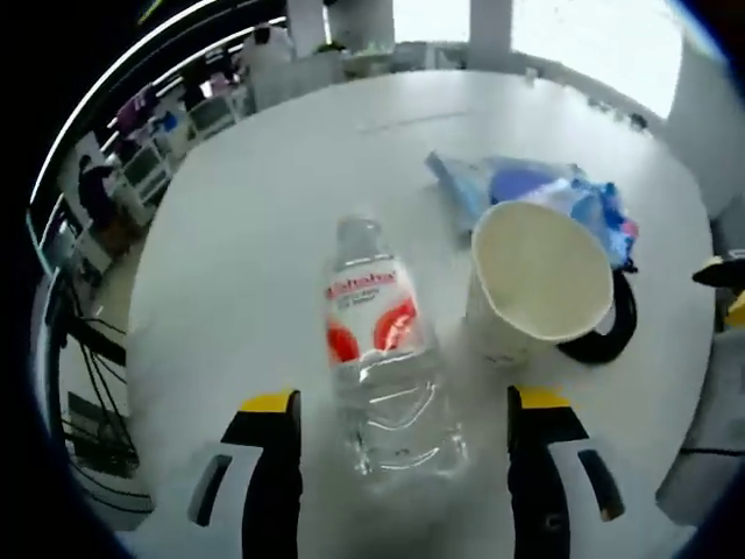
**Question:** How much is the width of the red-and-white label?
**Answer:** 42 mm

**Question:** how far away is the white paper cup from the camera in this shot
**Answer:** 127 mm

**Question:** Depth to the red-and-white label, please.
**Answer:** 106 mm

**Question:** The white paper cup at (541, 282) to the red-and-white label at (370, 315), how far?
**Answer:** 99 mm

